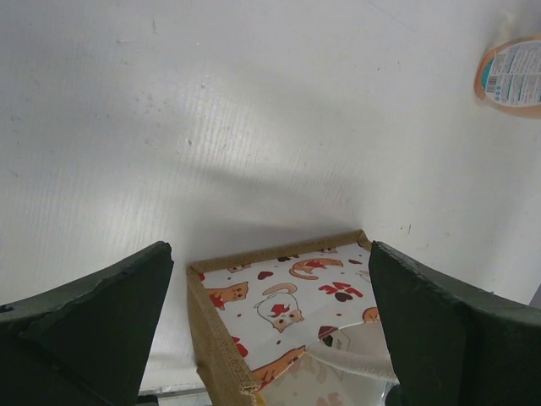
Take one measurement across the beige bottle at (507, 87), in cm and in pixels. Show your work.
Physical size: about 7.9 cm
Edges: (507, 42), (507, 112)
Size in the image = 112 - 42 = 70 px
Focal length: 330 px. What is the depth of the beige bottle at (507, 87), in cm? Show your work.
Depth = focal length * physical size / size in the image = 330 * 7.9 / 70 = 37.2 cm
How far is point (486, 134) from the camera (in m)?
0.451
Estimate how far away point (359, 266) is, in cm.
35.1
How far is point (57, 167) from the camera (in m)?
0.249
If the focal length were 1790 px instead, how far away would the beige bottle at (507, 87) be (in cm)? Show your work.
Depth = focal length * physical size / size in the image = 1790 * 7.9 / 70 = 202.0 cm
